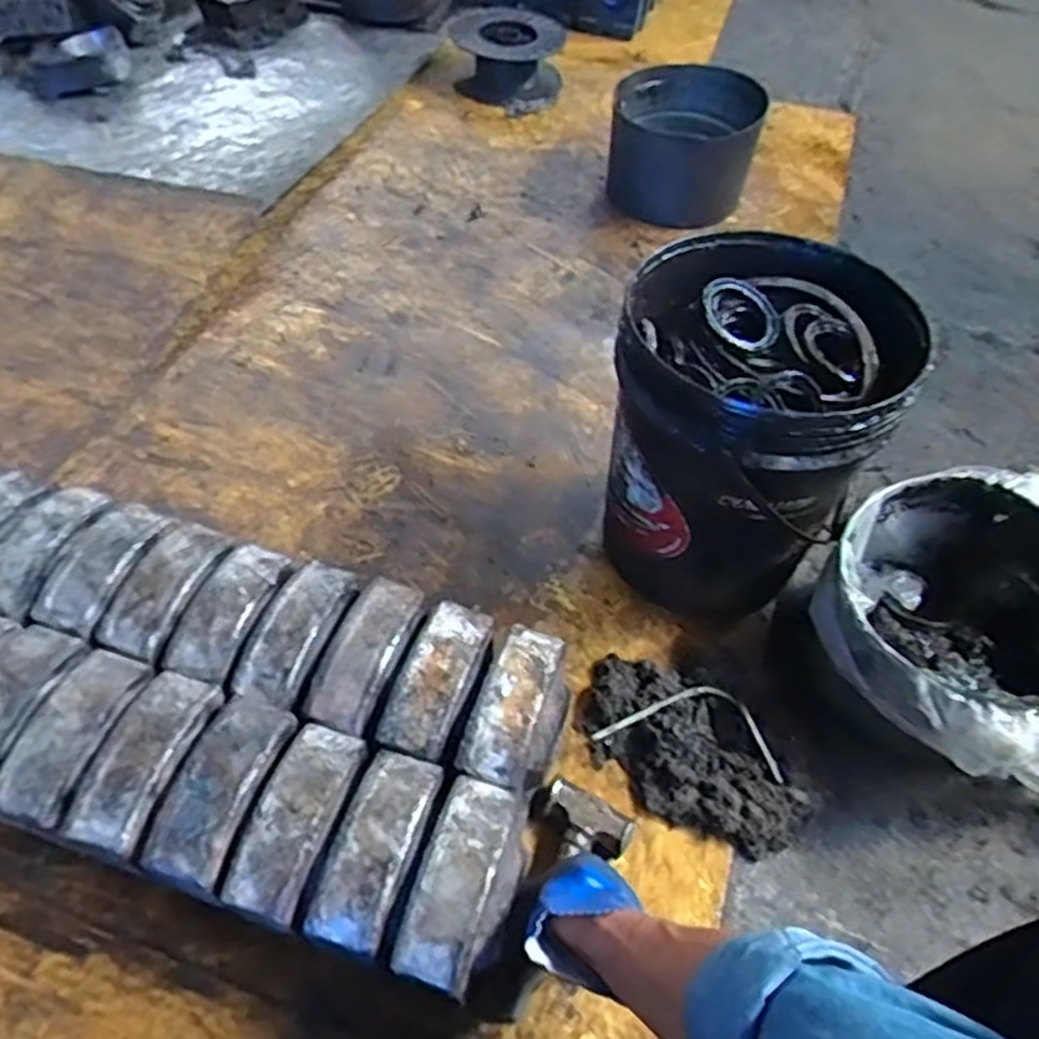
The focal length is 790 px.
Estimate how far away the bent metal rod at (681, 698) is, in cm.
91.8
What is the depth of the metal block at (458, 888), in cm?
67.3
